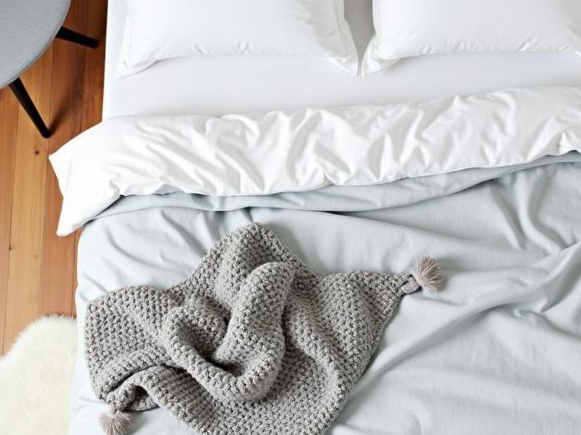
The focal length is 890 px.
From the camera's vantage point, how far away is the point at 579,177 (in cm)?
198

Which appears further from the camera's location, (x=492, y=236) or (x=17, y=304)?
(x=17, y=304)

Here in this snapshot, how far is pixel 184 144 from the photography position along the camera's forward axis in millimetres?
2057

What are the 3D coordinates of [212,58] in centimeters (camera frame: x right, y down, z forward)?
(-19, -39, 222)

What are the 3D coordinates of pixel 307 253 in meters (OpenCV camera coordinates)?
(0.04, 0.08, 2.01)

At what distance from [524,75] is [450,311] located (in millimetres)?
639

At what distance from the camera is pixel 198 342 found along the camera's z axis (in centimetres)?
193

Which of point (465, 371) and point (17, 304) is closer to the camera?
point (465, 371)

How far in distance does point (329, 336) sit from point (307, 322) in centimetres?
6

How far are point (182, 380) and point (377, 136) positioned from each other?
2.24ft

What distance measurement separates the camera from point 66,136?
2.69 meters

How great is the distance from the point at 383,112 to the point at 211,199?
443 mm

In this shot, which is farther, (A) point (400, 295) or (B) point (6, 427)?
(B) point (6, 427)

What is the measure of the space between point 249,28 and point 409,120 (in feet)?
1.44

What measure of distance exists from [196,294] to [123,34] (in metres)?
0.73

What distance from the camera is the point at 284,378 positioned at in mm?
1936

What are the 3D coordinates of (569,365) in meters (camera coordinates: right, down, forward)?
(0.59, 0.31, 1.85)

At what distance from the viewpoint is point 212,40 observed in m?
2.13

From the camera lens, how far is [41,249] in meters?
2.63

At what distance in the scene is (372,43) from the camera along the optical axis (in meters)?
2.17

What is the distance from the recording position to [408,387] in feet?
6.16
